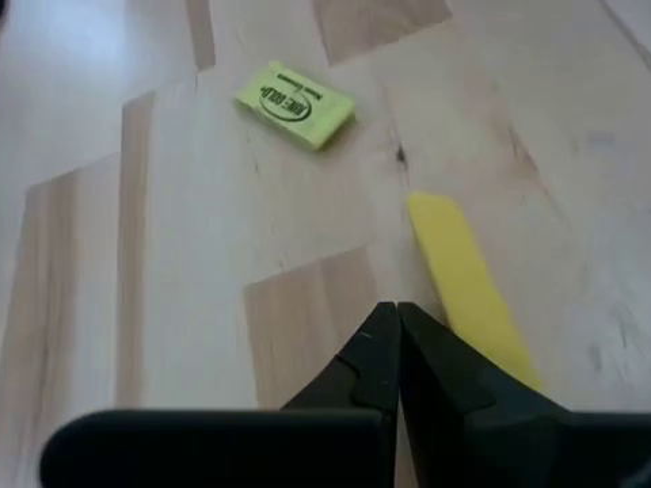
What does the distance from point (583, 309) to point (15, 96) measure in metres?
0.258

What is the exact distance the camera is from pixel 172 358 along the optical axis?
0.131m

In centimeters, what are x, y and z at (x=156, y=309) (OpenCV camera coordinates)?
(-5.2, 2.0, 14.0)

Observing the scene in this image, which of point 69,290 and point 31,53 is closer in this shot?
point 69,290

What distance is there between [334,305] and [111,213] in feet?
0.312

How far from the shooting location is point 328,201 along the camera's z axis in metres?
0.136

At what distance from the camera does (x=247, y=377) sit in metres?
0.121

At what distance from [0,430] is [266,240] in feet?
0.324

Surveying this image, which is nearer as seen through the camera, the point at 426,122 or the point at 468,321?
the point at 468,321

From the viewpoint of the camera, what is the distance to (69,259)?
0.162 metres

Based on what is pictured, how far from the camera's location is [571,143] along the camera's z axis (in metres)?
0.118

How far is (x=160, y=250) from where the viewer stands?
0.150m

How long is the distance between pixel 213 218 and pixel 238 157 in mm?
24

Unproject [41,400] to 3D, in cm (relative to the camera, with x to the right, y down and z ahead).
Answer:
(-8.6, 4.8, 13.9)

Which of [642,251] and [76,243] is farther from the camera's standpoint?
[76,243]

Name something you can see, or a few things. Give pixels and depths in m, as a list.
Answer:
- plain yellow block (465,288): 0.101 m

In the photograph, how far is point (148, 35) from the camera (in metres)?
0.209

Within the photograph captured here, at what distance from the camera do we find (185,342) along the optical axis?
0.132 meters
